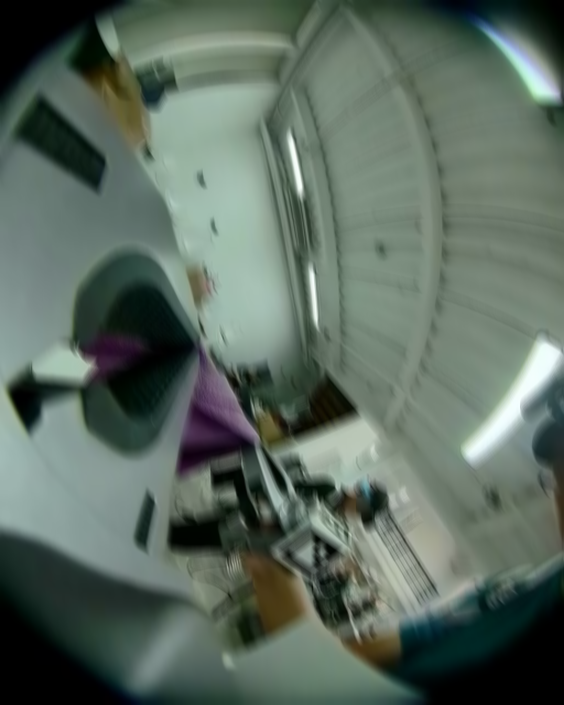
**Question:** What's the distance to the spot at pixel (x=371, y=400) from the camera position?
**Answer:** In camera coordinates, the spot at pixel (x=371, y=400) has a depth of 9.4 feet.

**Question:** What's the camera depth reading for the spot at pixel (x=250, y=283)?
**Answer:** As far as I can tell, the spot at pixel (x=250, y=283) is 13.2 feet from the camera.

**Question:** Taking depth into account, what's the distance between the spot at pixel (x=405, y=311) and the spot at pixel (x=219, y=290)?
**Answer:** The Euclidean distance from the spot at pixel (x=405, y=311) to the spot at pixel (x=219, y=290) measures 12.8 feet.

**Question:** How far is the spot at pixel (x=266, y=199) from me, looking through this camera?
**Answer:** The spot at pixel (x=266, y=199) sits 10.3 feet from the camera.

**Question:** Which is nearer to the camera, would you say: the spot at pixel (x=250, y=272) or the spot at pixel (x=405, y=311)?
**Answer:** For the spot at pixel (x=250, y=272) versus the spot at pixel (x=405, y=311), closer to the camera is the spot at pixel (x=405, y=311).

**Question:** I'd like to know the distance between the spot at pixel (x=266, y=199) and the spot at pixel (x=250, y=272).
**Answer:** Straight-line distance, the spot at pixel (x=266, y=199) to the spot at pixel (x=250, y=272): 6.0 feet.

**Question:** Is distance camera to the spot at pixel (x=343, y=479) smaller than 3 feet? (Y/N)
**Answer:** N

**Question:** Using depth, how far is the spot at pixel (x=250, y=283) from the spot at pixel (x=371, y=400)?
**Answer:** Measured point to point, the spot at pixel (x=250, y=283) and the spot at pixel (x=371, y=400) are 12.5 feet apart.

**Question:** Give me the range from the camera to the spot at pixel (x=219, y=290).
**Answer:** In camera coordinates, the spot at pixel (x=219, y=290) has a depth of 12.8 feet.

